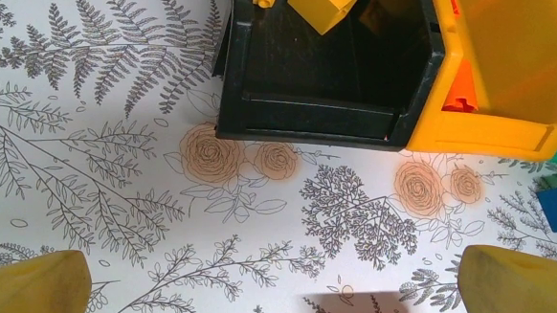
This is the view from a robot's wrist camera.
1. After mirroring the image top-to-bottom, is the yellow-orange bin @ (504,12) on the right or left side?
right
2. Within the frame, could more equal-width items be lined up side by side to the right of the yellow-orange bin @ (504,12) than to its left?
no
